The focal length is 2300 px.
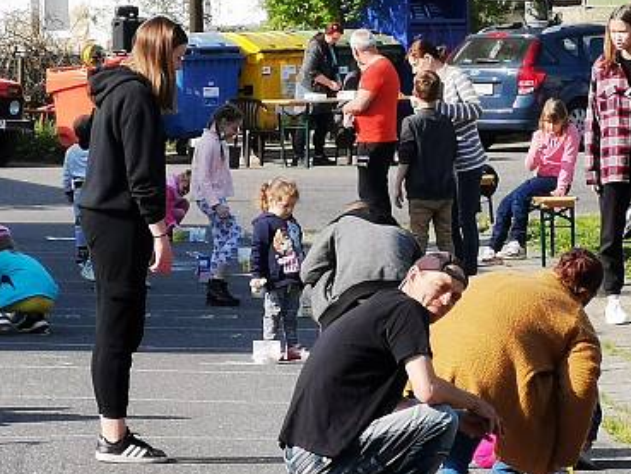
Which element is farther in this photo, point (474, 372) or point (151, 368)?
point (151, 368)

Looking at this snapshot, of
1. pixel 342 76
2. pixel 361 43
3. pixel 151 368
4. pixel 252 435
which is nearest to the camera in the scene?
pixel 252 435

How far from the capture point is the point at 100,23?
50.5 metres

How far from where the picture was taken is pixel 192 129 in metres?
32.5

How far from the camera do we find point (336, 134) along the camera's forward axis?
103 ft

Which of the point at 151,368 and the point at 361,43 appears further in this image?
the point at 361,43

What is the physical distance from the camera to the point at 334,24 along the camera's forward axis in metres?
33.6

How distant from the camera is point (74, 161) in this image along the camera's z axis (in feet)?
65.4

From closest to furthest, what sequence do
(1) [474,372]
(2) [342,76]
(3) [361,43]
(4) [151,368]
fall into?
1. (1) [474,372]
2. (4) [151,368]
3. (3) [361,43]
4. (2) [342,76]

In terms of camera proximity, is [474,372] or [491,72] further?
[491,72]

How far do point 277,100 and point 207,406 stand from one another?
19.9 metres

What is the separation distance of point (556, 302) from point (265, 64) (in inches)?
910

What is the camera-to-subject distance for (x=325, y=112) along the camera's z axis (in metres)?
31.0

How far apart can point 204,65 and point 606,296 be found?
644 inches

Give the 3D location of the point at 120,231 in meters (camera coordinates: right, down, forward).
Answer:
(-0.92, -0.02, 10.96)

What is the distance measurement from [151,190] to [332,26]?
22113 millimetres

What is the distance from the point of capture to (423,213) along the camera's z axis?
56.6ft

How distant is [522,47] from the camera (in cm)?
3263

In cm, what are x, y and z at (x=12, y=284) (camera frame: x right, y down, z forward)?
(-212, 34, 1628)

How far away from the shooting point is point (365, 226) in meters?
11.8

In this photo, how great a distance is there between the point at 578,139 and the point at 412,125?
4.72 m

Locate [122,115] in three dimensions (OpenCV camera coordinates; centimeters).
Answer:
(-92, -58, 1102)

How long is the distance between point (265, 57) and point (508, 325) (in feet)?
76.2
